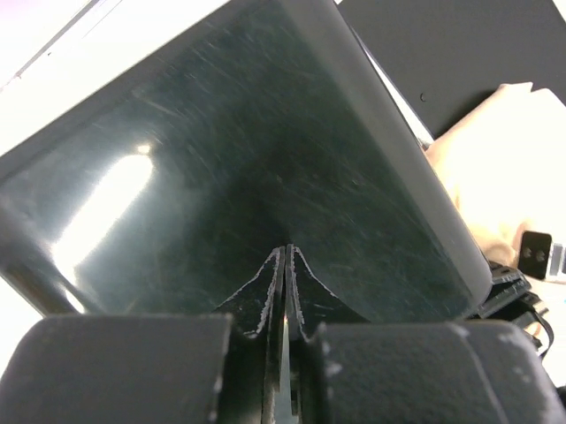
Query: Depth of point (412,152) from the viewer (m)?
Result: 0.159 metres
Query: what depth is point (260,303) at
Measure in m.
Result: 0.089 metres
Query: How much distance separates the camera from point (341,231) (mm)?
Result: 155 millimetres
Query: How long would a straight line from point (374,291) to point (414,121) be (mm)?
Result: 217 millimetres
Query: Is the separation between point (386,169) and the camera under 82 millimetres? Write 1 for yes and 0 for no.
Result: 0
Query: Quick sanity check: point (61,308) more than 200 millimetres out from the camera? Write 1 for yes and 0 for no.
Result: 0
